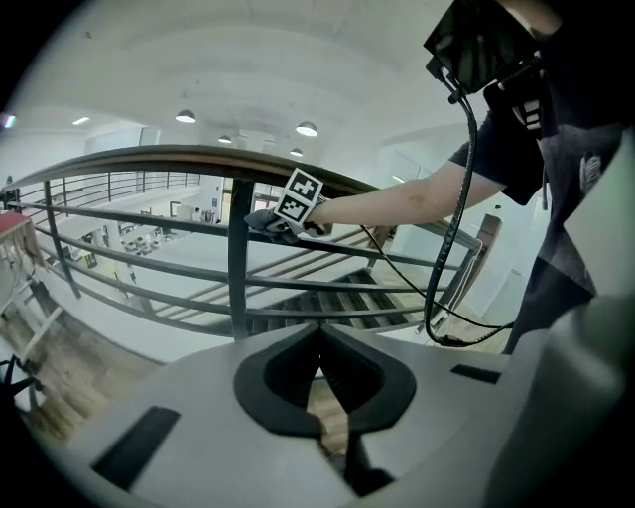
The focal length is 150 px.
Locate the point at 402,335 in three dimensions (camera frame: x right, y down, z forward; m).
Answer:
(0.683, 0.678, 1.030)

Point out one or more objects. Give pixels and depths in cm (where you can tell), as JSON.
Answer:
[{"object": "cloth", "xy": [261, 220], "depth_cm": 38.0}, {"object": "handrail", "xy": [197, 157]}, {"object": "stairwell", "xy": [326, 297]}, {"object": "black cable", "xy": [451, 238]}]

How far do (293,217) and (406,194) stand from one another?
23.6cm

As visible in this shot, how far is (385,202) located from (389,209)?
0.016 m

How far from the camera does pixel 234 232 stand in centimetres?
39.8

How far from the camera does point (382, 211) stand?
28.3cm

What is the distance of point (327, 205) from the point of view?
31.4cm

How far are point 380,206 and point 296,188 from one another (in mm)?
173

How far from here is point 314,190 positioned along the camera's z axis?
298 mm

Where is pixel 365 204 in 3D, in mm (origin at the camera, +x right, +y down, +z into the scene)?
(98, -98, 292)

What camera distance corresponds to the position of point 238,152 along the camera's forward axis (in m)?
0.280

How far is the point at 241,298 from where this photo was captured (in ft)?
1.641

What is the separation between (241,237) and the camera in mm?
408

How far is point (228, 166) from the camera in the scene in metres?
0.289
